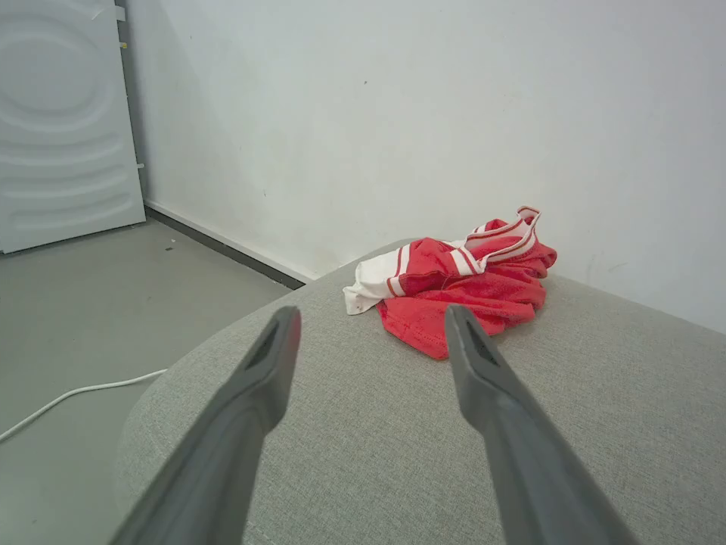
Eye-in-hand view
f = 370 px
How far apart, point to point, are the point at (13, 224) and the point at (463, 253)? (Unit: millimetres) It comes to 1364 millimetres.
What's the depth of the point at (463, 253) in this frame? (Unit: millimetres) Approximately 352 millimetres.
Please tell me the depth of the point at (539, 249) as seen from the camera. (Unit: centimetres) It's roughly 39.8 centimetres from the lens.
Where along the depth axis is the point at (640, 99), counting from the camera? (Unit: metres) Estimated at 0.499 metres.
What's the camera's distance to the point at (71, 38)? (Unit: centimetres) 101.3 centimetres or so.
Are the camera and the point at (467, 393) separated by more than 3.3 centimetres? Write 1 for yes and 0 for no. 1
